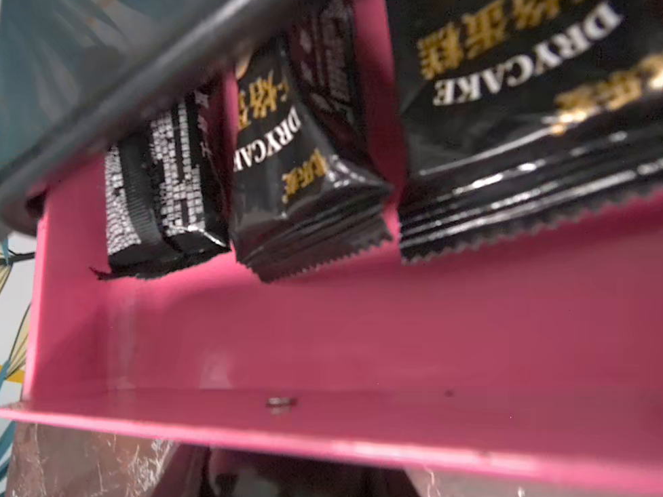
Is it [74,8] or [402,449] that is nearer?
[402,449]

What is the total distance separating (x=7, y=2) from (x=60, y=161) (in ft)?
0.23

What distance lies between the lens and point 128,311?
15.2cm

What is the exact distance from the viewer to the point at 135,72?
80 mm

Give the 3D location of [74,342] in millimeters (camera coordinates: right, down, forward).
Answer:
(-81, 27, 139)

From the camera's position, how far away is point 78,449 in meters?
0.40

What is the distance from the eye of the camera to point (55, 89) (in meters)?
0.10

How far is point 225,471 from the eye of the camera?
0.260 feet

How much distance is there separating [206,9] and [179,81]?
1.5 centimetres

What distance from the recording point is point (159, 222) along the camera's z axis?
4.17 inches

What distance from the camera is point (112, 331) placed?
14.9 cm

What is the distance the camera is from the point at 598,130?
6.1cm

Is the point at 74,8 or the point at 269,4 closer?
the point at 269,4

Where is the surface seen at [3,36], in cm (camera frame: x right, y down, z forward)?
(-9.9, -6.0, 12.3)

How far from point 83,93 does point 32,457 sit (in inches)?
19.28

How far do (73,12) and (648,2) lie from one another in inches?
4.32
